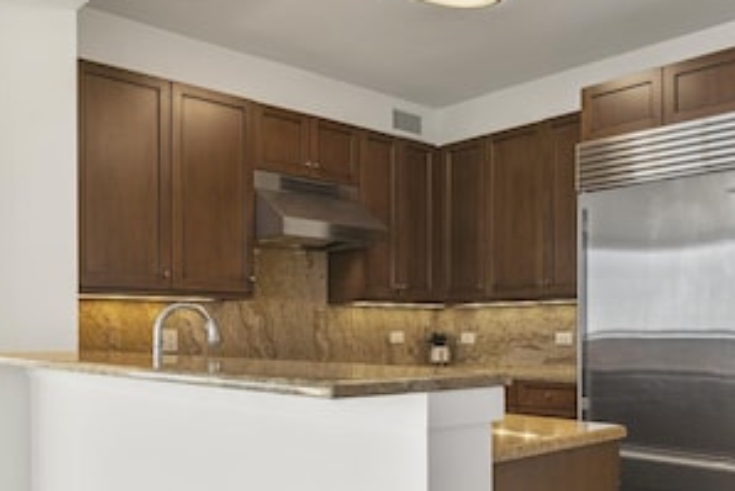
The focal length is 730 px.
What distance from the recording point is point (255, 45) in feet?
14.8

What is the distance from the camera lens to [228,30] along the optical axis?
429 cm

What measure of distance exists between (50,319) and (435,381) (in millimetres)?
2274

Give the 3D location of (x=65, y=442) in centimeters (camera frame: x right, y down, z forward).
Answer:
(-111, 74, 269)

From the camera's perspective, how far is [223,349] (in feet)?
14.4

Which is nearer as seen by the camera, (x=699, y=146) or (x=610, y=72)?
(x=699, y=146)

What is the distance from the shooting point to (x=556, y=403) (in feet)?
13.8

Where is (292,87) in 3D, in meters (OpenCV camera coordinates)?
(-0.47, -0.99, 4.87)

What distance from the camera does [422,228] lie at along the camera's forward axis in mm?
5114

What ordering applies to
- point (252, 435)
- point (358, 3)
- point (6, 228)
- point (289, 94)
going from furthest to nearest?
point (289, 94) → point (358, 3) → point (6, 228) → point (252, 435)

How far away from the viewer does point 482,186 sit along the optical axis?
4.95m

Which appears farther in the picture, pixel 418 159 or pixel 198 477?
pixel 418 159

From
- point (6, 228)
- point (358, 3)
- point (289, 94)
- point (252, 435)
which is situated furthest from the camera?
point (289, 94)

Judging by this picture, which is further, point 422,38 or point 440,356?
point 440,356

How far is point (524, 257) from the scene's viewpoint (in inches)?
182

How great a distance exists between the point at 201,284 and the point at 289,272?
0.89 metres

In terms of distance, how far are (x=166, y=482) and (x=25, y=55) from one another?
6.45ft

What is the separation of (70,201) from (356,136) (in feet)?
6.86

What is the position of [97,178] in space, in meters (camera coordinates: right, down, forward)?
(-1.30, -0.30, 3.68)

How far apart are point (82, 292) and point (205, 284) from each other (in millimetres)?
657

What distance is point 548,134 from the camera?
4.59m

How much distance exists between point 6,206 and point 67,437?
981 millimetres

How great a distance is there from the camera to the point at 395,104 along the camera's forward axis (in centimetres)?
545
